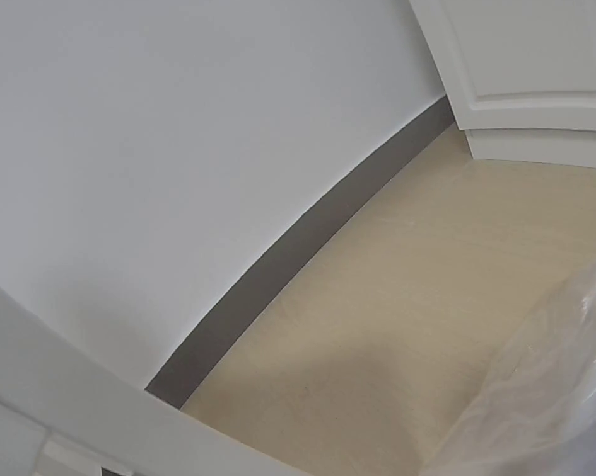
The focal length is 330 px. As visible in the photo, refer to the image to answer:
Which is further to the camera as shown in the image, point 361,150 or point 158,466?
point 361,150

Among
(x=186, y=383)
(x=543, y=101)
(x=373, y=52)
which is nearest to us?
(x=543, y=101)

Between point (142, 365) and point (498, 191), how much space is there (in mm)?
804

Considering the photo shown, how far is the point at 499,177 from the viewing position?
62.4 centimetres

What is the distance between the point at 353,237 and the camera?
765 mm

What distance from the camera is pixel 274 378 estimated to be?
0.555 meters

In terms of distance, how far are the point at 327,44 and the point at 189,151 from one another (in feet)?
1.291

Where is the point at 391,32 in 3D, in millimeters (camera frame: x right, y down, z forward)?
(211, -561, 818)

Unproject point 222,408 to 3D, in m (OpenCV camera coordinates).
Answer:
(-0.158, 0.313, 0.577)

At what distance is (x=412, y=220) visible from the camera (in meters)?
0.679

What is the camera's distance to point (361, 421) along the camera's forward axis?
38.2cm

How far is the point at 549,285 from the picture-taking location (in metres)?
0.362

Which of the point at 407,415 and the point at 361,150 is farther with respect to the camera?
the point at 361,150

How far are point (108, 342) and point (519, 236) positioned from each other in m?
0.774

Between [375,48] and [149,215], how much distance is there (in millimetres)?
655

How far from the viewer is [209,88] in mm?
646

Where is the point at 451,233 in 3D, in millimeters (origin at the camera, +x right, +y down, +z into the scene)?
(281, -19, 571)

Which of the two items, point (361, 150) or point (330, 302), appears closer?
point (330, 302)

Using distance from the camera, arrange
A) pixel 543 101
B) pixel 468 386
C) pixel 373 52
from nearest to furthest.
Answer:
pixel 468 386 < pixel 543 101 < pixel 373 52

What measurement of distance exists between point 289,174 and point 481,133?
43.6cm

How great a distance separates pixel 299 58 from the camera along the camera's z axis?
72.0 cm

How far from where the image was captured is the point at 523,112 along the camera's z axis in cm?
53.9

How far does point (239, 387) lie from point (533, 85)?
2.594 ft
